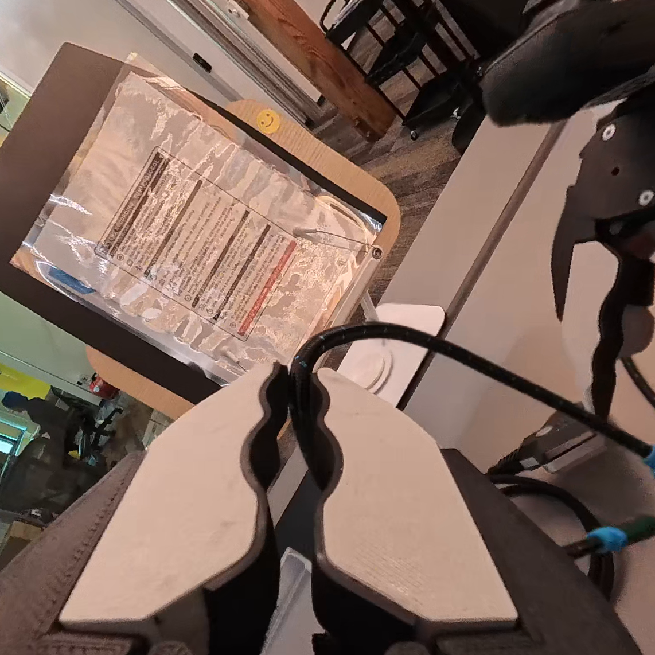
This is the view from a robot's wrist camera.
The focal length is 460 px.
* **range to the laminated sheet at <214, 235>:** 50.8 cm
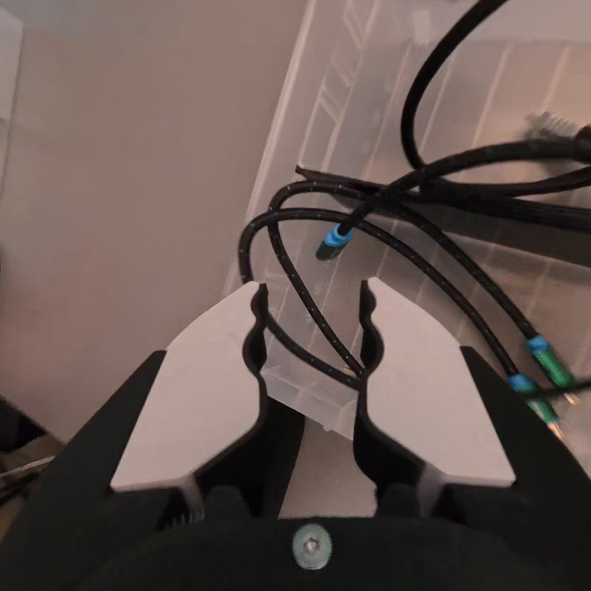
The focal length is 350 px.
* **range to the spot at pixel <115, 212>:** 41.0 cm
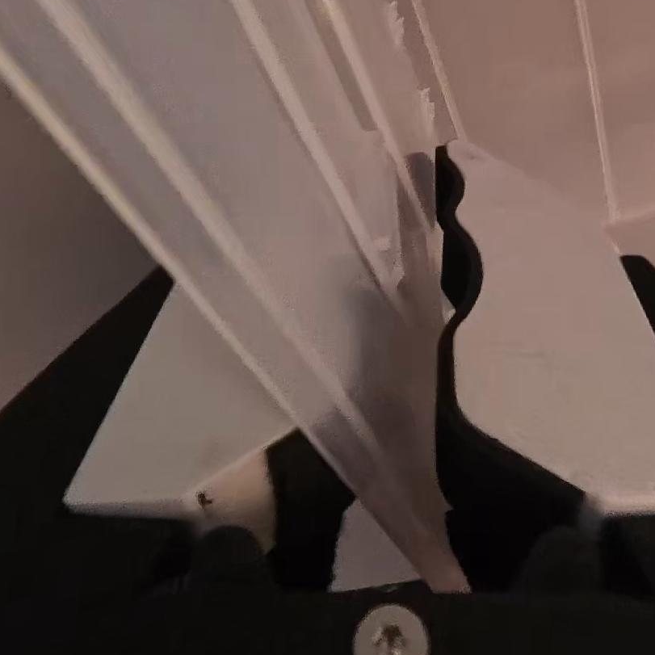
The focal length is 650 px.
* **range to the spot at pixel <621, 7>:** 12.8 cm
